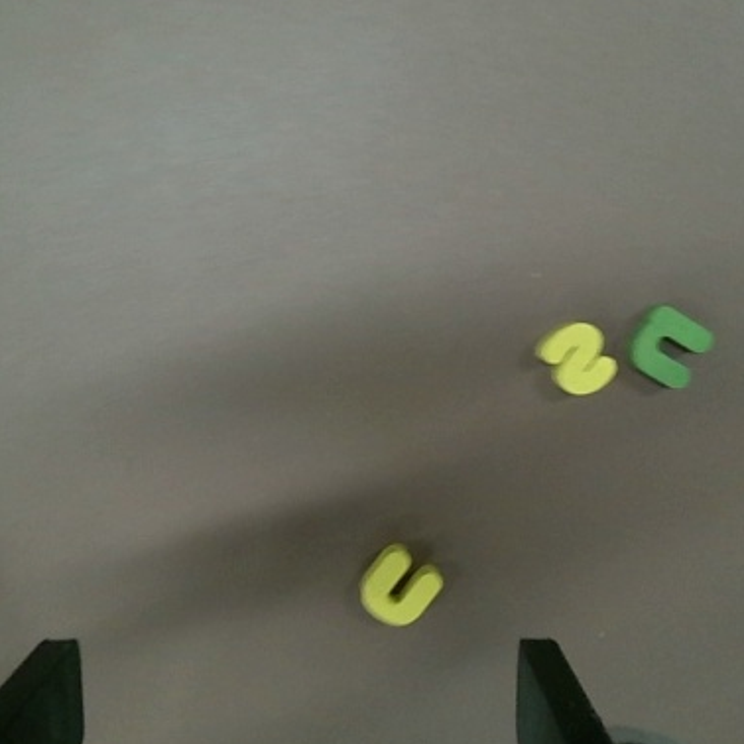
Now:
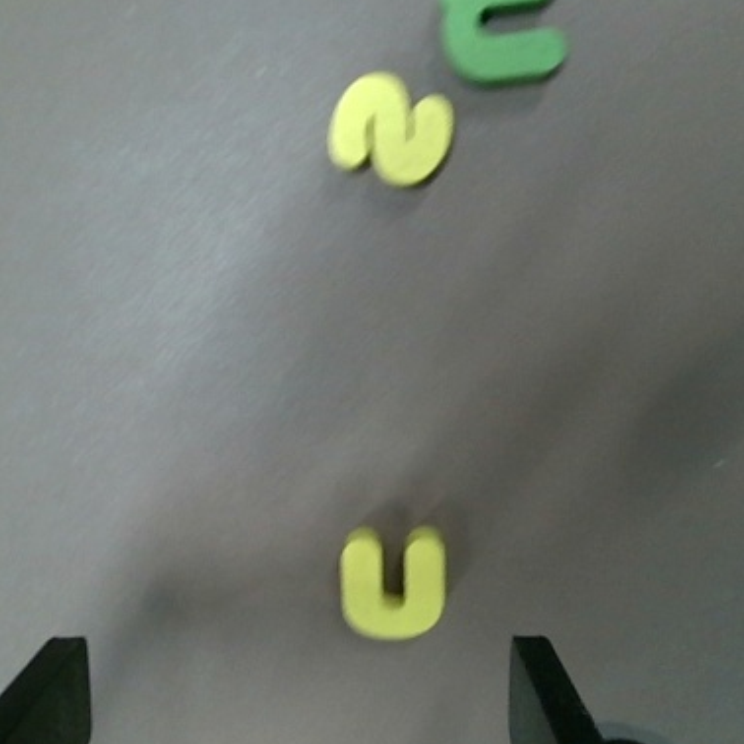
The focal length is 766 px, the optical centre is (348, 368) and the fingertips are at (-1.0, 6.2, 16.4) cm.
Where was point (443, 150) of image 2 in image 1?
[597, 388]
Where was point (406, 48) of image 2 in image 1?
[615, 326]
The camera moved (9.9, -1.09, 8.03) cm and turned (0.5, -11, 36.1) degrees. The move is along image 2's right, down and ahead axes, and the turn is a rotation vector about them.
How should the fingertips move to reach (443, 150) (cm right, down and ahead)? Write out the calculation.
In image 1: (597, 388)
Lens distortion: small
Without the rotation = (597, 388) rotated by (-0.5, 11, -36.1) degrees = (724, 186)
Disparity in x = 724 - 443 = 281 px
Pixels from centre = 724 - 348 = 376 px
Depth = (focal length · move right - pixels from centre · move ahead) / disparity = (766 · 9.9 - 376 · 8.03) / 281 = (7583.4 - 3019.28) / 281 = 4564.12 / 281 = 16.2 cm
Right of the camera = (x - centre x) · depth / focal length = (443 - 348) · 16.2 / 766 = 2.0 cm
Down from the camera = (y - centre y) · depth / focal length = (150 - 368) · 16.2 / 766 = -4.6 cm
From the fingertips = (right, down, depth) - fingertips = (2.0, -4.6, 16.2) - (-1.0, 6.2, 16.4) = (3.0, -10.8, -0.2) cm
Between the fingers? no
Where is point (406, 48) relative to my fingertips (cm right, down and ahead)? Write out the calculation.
In image 1: (615, 326)
Lens distortion: small
Without the rotation = (615, 326) rotated by (-0.5, 11, -36.1) degrees = (700, 120)
Disparity in x = 700 - 406 = 294 px
Pixels from centre = 700 - 348 = 352 px
Depth = (focal length · move right - pixels from centre · move ahead) / disparity = (766 · 9.9 - 352 · 8.03) / 294 = (7583.4 - 2826.56) / 294 = 4756.84 / 294 = 16.2 cm
Right of the camera = (x - centre x) · depth / focal length = (406 - 348) · 16.2 / 766 = 1.2 cm
Down from the camera = (y - centre y) · depth / focal length = (48 - 368) · 16.2 / 766 = -6.8 cm
From the fingertips = (right, down, depth) - fingertips = (1.2, -6.8, 16.2) - (-1.0, 6.2, 16.4) = (2.2, -13.0, -0.2) cm
Between the fingers? no
